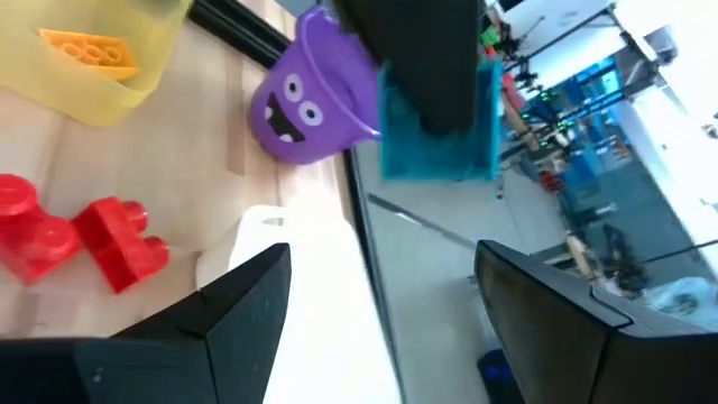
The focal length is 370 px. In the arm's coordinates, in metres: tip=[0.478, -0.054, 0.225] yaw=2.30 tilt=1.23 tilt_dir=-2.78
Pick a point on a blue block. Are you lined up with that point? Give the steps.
Blue block: pixel (435, 157)
Spot straight below the gripper: (115, 397)
Offset right in the picture ≈ -0.010 m (as if seen from straight overhead; perspective puts the point's pixel right of the landing spot)
Offset up in the picture ≈ 0.019 m
Picture right, in the arm's axes = (cos(yaw), sin(yaw)) = (cos(2.30), sin(2.30)) = (-0.666, 0.746)
Picture up, in the arm's axes = (-sin(yaw), cos(yaw)) = (-0.746, -0.666)
Move = offset right * picture right + offset up * picture up = -0.010 * (-0.666, 0.746) + 0.019 * (-0.746, -0.666) = (-0.008, -0.020) m
New position = tip + move = (0.478, -0.054) + (-0.008, -0.020) = (0.470, -0.074) m
Length of the move = sqrt((-0.008)^2 + (-0.020)^2) = 0.022 m
Lined up (within 0.02 m)? 0.022 >= 0.02, so no
